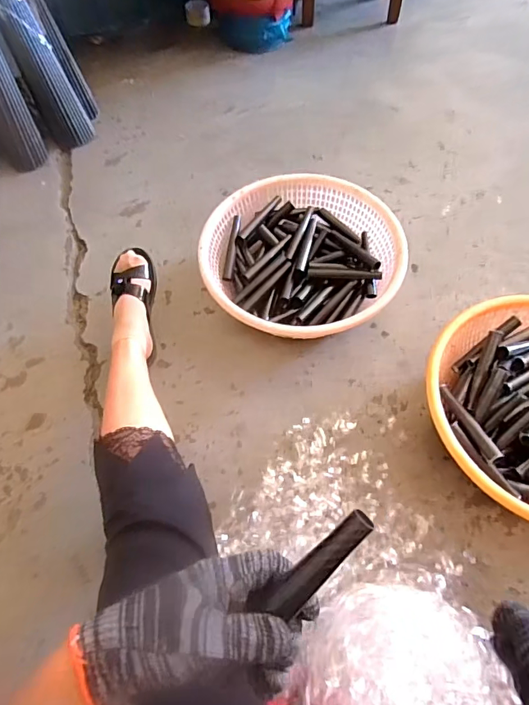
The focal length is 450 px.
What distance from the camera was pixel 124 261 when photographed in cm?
85.5

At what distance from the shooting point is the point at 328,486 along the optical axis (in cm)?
74.5

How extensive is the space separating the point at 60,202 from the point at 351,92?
2.799ft

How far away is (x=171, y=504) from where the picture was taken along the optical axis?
54.4 cm

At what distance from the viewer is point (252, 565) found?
292mm

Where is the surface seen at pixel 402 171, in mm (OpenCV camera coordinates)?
(355, -465, 1143)

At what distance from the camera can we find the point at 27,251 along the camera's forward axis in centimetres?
105.3

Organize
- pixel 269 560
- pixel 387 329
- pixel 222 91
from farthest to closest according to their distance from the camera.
pixel 222 91 → pixel 387 329 → pixel 269 560

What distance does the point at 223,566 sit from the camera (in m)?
0.288

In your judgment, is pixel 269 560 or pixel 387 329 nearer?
pixel 269 560

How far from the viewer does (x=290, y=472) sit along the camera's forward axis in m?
0.770

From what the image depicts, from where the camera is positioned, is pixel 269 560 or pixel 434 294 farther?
pixel 434 294

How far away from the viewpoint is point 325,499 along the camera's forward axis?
0.719m

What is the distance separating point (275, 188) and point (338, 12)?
0.912m

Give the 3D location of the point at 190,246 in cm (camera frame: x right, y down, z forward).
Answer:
(-17.4, -25.1, 105.1)

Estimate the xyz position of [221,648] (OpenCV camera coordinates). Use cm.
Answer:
(-2.5, 17.0, 25.7)

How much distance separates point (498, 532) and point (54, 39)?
1.487 metres

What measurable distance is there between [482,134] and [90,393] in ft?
3.903

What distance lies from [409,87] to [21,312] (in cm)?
119.2

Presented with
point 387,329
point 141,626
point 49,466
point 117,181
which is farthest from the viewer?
point 117,181

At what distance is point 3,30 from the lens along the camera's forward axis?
3.435 feet

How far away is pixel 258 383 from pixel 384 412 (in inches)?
9.69

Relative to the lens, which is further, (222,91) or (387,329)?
(222,91)
